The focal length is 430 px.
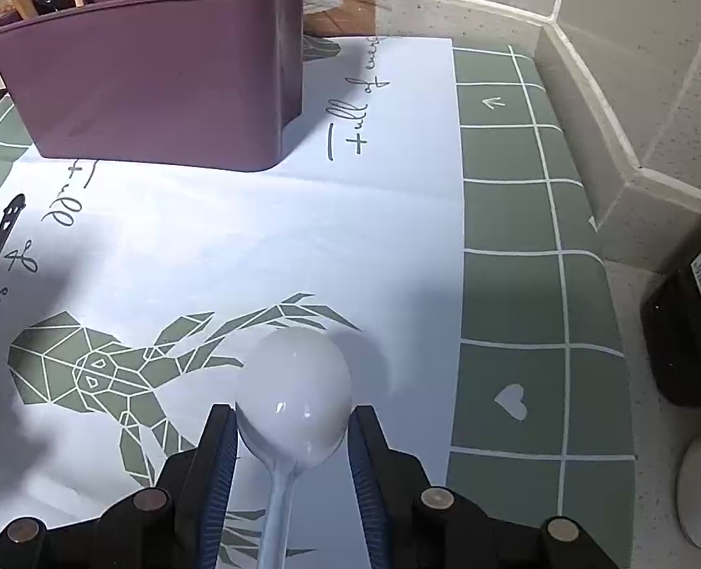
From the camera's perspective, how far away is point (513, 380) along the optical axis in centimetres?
16.9

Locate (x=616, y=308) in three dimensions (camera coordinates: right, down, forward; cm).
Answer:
(14.6, 1.1, 20.2)

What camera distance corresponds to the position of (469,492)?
14.6cm

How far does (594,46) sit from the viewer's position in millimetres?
227

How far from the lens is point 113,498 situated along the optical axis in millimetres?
132

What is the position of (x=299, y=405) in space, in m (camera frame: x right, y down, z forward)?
(-0.014, 0.034, 0.117)

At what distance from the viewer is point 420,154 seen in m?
0.24

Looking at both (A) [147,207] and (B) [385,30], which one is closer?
(A) [147,207]

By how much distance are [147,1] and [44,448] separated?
0.20m

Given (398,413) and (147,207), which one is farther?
(147,207)

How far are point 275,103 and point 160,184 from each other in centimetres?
8.1

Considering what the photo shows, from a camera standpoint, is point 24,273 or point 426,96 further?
point 426,96

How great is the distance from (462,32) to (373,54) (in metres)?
0.08

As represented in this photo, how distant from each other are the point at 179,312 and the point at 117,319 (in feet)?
0.10

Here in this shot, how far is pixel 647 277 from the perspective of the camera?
213 mm

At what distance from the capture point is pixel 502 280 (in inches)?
7.65

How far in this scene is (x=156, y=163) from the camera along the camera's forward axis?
23.1cm

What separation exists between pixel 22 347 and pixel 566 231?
0.913ft

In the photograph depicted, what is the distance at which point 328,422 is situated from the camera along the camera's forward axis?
0.389ft

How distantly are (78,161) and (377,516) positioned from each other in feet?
0.89

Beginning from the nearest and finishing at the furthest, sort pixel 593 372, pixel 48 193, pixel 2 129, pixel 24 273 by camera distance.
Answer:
pixel 593 372 → pixel 24 273 → pixel 48 193 → pixel 2 129

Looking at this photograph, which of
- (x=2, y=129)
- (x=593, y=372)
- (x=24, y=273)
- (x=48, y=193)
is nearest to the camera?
(x=593, y=372)

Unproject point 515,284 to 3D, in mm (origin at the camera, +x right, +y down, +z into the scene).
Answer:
(77, 0, 192)
